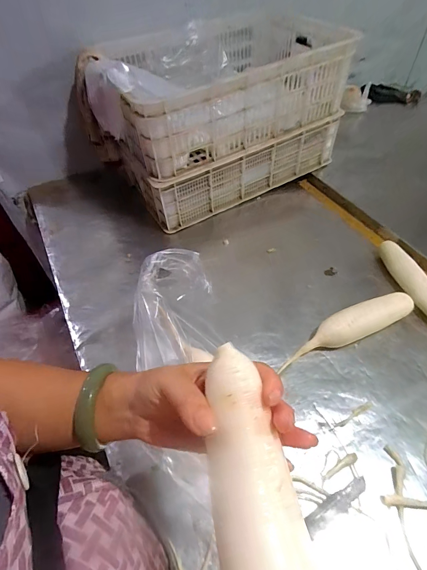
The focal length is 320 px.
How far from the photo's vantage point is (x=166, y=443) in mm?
276

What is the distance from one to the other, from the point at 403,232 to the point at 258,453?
112.0cm

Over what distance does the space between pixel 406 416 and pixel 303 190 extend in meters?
0.694

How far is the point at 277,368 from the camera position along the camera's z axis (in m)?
0.628

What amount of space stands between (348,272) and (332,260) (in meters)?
0.050

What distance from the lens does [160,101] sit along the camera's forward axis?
2.030ft

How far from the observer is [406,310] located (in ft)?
2.129

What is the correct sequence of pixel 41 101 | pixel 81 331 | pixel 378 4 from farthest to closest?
1. pixel 378 4
2. pixel 41 101
3. pixel 81 331

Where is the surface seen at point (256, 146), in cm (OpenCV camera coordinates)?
(10.9, -35.2, 82.5)

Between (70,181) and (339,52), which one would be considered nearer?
(339,52)

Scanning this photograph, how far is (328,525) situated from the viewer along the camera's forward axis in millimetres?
465

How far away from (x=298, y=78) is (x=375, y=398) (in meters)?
0.725

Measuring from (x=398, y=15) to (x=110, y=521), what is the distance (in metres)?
1.872

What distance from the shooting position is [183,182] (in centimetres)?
77.9

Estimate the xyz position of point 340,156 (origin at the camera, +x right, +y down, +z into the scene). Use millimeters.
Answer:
(484, -492, 1236)

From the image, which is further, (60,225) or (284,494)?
(60,225)

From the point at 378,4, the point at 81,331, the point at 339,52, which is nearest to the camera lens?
the point at 81,331

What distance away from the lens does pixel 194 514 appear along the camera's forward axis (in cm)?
47.5

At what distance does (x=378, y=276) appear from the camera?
78.3 cm

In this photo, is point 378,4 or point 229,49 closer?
point 229,49

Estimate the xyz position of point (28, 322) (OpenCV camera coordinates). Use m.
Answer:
(-0.649, 0.131, 1.135)

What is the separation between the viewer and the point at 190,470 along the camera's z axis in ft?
1.662

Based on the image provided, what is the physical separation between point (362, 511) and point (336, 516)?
41mm
